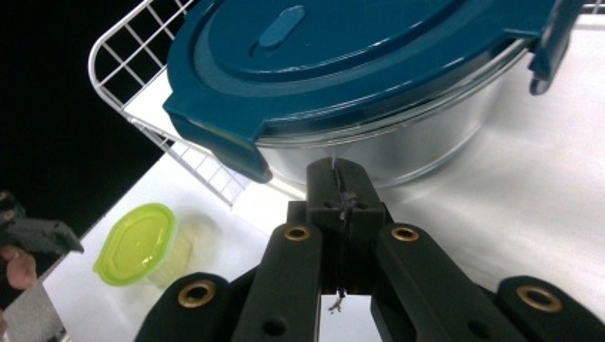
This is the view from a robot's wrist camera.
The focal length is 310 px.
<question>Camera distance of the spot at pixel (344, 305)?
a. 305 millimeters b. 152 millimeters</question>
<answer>a</answer>
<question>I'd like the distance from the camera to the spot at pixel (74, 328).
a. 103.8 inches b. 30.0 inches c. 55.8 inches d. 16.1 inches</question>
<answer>d</answer>
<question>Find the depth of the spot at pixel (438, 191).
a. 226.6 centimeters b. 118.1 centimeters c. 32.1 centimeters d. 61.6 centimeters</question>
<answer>c</answer>
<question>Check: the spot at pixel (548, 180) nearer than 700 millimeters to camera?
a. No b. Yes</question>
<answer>b</answer>
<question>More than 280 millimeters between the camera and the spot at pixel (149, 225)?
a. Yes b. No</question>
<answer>a</answer>
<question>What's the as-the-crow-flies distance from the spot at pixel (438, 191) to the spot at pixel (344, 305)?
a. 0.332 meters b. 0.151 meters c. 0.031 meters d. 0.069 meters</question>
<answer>b</answer>
